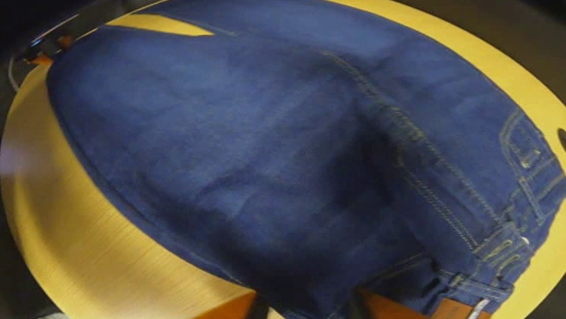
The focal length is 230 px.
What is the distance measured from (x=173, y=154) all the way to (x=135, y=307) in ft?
0.431

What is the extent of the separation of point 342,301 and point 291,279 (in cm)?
3.5

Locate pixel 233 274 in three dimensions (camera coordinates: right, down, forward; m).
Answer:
(-0.030, 0.072, 0.115)

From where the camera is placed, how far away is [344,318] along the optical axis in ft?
0.341

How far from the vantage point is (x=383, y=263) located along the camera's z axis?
113 millimetres

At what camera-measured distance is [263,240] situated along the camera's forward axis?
11.9cm

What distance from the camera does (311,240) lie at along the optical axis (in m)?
0.117

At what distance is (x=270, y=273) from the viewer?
0.379 ft

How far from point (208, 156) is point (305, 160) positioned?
5.4 cm

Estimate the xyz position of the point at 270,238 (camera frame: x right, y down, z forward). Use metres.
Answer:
(-0.007, 0.048, 0.119)

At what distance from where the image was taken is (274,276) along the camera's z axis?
0.115 m

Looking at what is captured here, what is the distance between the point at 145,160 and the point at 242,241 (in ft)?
0.282

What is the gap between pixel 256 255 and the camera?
0.118m

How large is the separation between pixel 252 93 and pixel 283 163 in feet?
0.179

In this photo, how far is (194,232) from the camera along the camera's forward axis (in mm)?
122

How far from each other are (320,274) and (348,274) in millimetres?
17

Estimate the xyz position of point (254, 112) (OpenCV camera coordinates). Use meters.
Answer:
(-0.017, -0.032, 0.132)

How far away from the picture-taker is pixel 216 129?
0.429 ft
